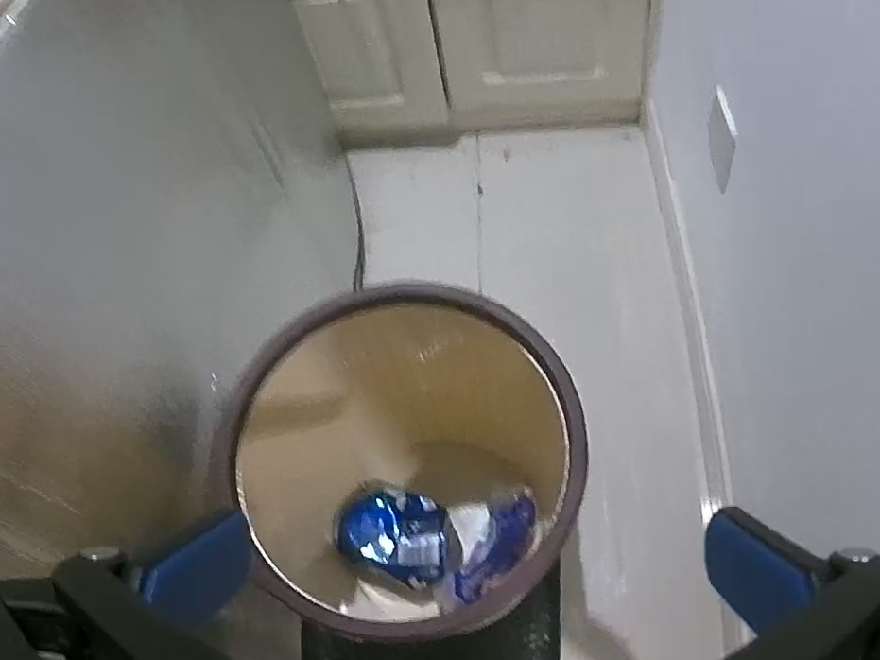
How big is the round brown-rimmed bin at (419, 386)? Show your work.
True size ≈ 24.2 cm
Opposite edges: (218, 462), (587, 462)
Size in the image = 587 - 218 = 369 px
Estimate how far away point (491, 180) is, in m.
1.22
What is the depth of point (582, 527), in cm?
91.7
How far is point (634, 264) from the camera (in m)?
1.11
